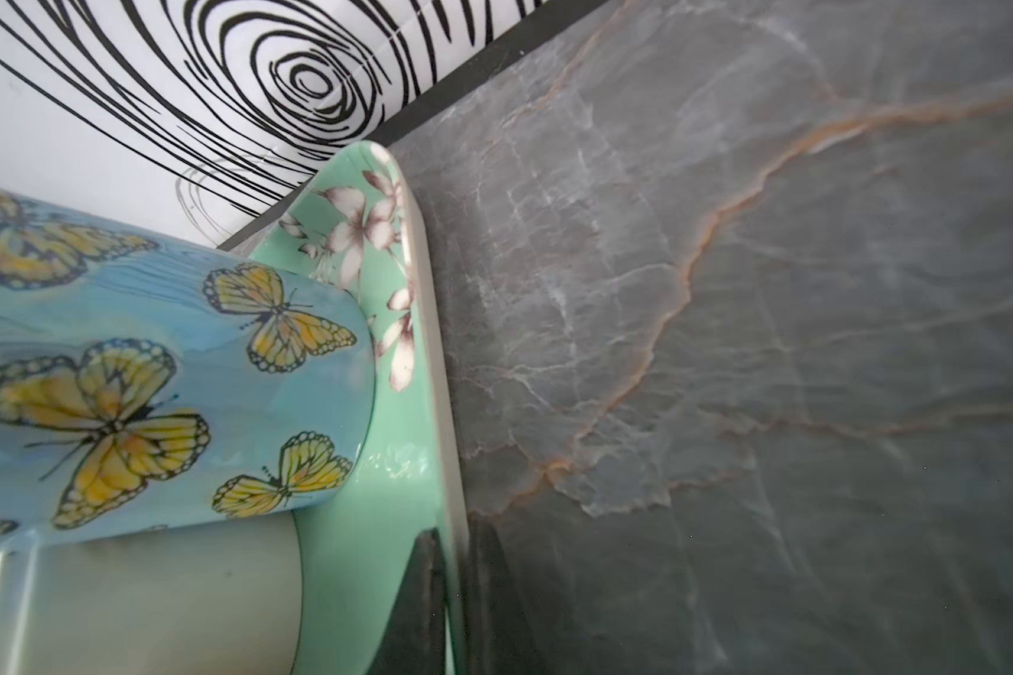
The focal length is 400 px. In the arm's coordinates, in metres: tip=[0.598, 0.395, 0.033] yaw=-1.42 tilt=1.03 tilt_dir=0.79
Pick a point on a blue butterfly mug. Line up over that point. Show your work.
Blue butterfly mug: pixel (139, 380)
Going straight down, the gripper lands at: (487, 538)
Gap right in the image ≈ -0.031 m
Gap up in the image ≈ 0.034 m
Image right, in the arm's axes = (cos(yaw), sin(yaw)) = (cos(-1.42), sin(-1.42)) = (0.150, -0.989)
Image up, in the arm's axes = (-sin(yaw), cos(yaw)) = (0.989, 0.150)
Move = gap right × image right + gap up × image up = -0.031 × (0.150, -0.989) + 0.034 × (0.989, 0.150) = (0.029, 0.036) m
Goal = tip + move = (0.598, 0.395) + (0.029, 0.036) = (0.627, 0.431) m
Distance to move = √(0.029² + 0.036²) = 0.046 m
Lined up before the move (within 0.02 m)? 0.046 ≥ 0.02, so no
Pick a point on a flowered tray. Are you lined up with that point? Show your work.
Flowered tray: pixel (347, 237)
Going straight down, the gripper lands at: (487, 538)
Gap right in the image ≈ -0.059 m
Gap up in the image ≈ 0.098 m
Image right, in the arm's axes = (cos(yaw), sin(yaw)) = (cos(-1.42), sin(-1.42)) = (0.150, -0.989)
Image up, in the arm's axes = (-sin(yaw), cos(yaw)) = (0.989, 0.150)
Move = gap right × image right + gap up × image up = -0.059 × (0.150, -0.989) + 0.098 × (0.989, 0.150) = (0.088, 0.073) m
Goal = tip + move = (0.598, 0.395) + (0.088, 0.073) = (0.686, 0.468) m
Distance to move = √(0.088² + 0.073²) = 0.114 m
Lined up (within 0.02 m)? 0.114 ≥ 0.02, so no
